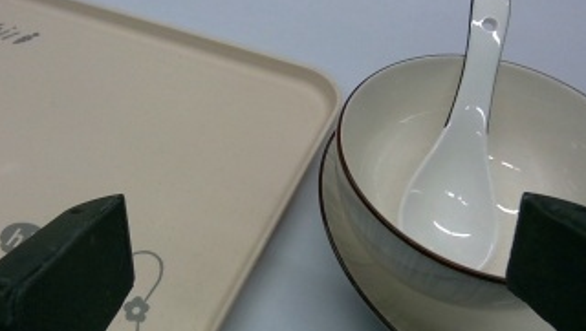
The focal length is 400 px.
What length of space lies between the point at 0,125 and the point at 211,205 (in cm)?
15.2

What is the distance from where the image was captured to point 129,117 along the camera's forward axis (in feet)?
0.830

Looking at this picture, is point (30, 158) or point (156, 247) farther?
point (30, 158)

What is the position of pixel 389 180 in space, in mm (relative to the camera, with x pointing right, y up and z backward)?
(45, -7, -190)

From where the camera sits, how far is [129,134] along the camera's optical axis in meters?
0.244

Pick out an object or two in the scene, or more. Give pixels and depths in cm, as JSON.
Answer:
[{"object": "bowl", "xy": [557, 147], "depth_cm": 17.9}]

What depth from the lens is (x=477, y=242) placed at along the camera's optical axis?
0.169 m

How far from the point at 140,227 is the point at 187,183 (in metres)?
0.035

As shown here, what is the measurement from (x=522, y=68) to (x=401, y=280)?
0.372 ft

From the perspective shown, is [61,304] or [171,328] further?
[171,328]

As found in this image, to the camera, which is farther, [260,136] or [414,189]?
[260,136]

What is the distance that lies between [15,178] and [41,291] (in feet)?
0.654

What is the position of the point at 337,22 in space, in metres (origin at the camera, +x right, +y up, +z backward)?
(0.036, 0.117, -0.331)

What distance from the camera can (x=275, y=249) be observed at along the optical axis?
19.8 cm

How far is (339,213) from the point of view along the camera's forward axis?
0.176 meters

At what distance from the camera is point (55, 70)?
11.11 inches

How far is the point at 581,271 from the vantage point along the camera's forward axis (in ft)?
0.245

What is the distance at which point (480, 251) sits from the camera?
167 mm
